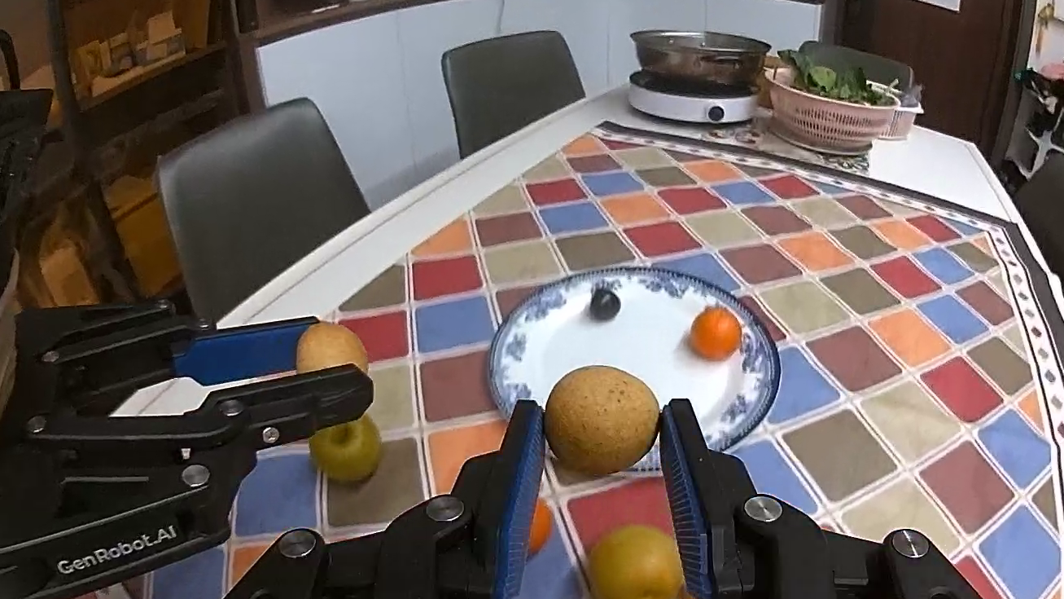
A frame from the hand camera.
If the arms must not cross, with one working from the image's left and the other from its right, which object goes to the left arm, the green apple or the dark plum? The green apple.
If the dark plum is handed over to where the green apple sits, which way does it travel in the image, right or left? Left.
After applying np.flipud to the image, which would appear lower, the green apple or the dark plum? The dark plum.
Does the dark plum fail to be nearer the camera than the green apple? Yes.
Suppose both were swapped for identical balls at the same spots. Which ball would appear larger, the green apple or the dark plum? The green apple.
